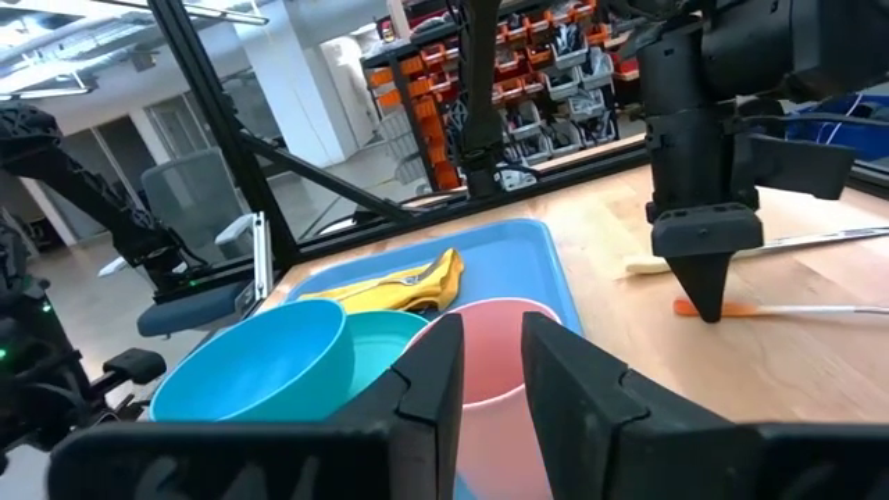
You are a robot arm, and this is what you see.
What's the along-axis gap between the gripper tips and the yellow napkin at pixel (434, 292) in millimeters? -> 309 millimeters
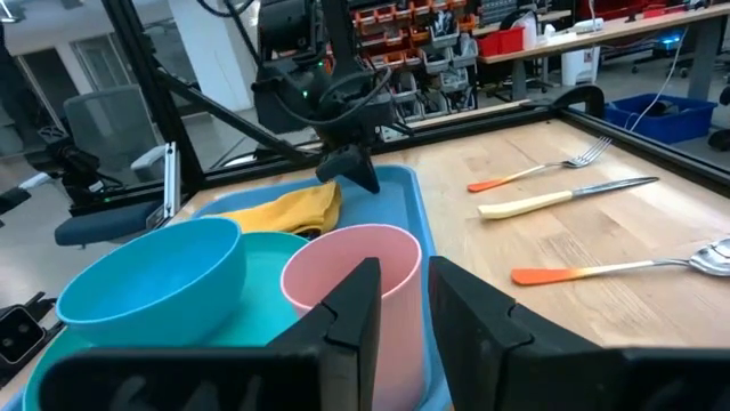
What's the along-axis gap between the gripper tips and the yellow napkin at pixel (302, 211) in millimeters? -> 338 millimeters
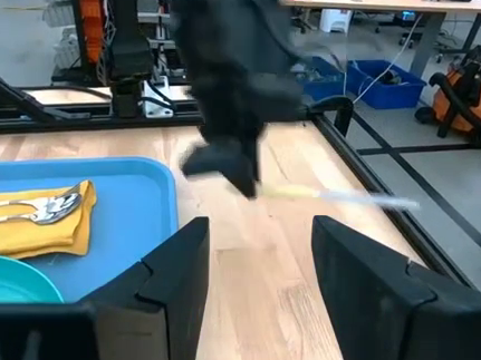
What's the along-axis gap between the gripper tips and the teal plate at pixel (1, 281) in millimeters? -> 202 millimeters
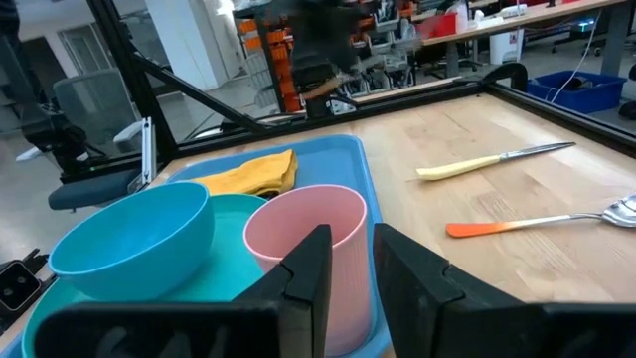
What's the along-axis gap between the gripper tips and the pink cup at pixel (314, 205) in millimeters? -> 121 millimeters
